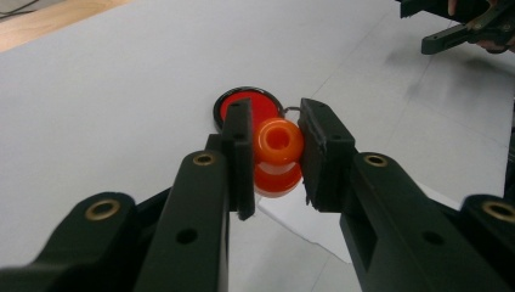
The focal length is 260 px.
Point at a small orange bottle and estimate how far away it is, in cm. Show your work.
Location: (277, 135)
Edges: (278, 118), (278, 196)
Size in the image = 196 - 118 = 78 px
Actual size ≈ 3.2 cm
Depth = focal length · actual size / size in the image = 260 · 3.2 / 78 = 10.7 cm
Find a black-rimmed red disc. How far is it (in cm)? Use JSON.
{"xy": [267, 107], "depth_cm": 25.8}
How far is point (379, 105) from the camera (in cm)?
29.6
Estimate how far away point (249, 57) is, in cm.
32.2
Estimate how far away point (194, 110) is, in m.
0.263
